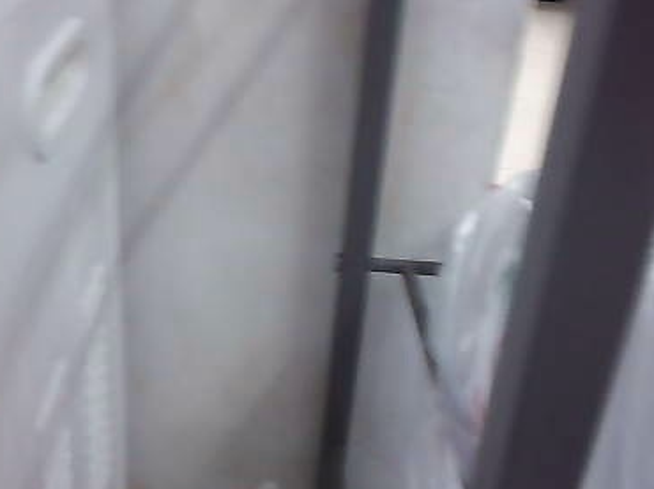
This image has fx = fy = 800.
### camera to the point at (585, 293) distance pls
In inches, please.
7.6 inches

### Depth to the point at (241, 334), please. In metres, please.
0.592 metres

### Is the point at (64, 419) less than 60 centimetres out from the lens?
Yes

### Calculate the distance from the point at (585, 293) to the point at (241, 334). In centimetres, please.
42.1 centimetres

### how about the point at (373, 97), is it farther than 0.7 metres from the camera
No

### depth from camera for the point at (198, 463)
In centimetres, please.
65.7 centimetres

